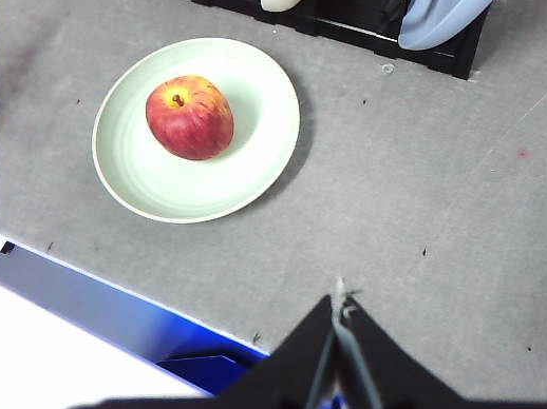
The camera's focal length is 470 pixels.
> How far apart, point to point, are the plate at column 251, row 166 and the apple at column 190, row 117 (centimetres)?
7.5 cm
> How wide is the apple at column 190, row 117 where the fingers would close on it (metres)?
0.070 m
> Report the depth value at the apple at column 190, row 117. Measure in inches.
15.9 in
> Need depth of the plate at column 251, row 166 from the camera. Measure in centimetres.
45.5 cm
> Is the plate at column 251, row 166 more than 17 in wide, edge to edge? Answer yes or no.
no
